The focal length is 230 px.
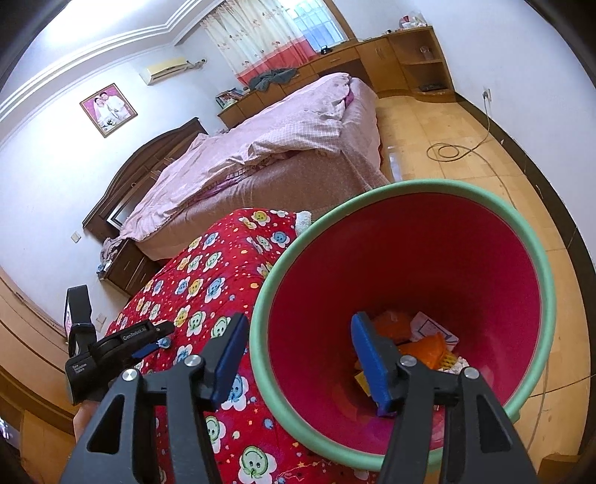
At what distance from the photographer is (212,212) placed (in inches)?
40.72

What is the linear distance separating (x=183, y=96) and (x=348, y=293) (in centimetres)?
363.5

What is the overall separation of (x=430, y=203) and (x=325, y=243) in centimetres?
11.7

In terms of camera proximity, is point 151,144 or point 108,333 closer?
point 108,333

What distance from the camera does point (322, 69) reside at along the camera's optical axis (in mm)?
2115

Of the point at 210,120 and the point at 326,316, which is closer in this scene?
the point at 326,316

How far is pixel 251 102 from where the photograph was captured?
2708mm

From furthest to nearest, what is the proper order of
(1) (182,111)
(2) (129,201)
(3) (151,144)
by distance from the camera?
(1) (182,111) > (3) (151,144) > (2) (129,201)

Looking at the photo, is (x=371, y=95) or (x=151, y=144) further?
(x=151, y=144)

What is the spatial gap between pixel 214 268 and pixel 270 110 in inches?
76.03

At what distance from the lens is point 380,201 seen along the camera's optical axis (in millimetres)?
218

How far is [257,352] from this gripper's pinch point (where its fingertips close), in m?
0.056

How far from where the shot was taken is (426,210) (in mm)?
201

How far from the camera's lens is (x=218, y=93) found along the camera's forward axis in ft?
9.618

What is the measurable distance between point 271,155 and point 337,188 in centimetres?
27.3

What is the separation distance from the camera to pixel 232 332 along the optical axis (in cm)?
9.8

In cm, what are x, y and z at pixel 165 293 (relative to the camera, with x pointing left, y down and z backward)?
(24.8, 6.5, -37.3)

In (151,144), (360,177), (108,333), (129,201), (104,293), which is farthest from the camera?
(151,144)

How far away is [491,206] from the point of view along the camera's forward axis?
0.448 ft

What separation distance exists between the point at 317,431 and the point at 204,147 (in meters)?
2.732

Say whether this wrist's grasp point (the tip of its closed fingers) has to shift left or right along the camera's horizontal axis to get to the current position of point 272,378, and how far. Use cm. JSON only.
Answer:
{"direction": "left", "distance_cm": 2.0}

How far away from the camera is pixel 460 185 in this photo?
159 millimetres

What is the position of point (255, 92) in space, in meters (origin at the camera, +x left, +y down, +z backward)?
(0.611, -2.350, -2.576)

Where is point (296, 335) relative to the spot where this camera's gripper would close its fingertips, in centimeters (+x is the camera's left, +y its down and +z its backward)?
(0.3, 3.7, -8.4)

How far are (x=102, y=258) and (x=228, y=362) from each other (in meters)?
2.270

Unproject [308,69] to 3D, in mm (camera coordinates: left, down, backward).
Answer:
(-123, -2399, -2153)

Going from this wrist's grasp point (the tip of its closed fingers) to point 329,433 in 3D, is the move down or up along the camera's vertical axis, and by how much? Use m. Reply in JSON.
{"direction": "down", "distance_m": 0.086}
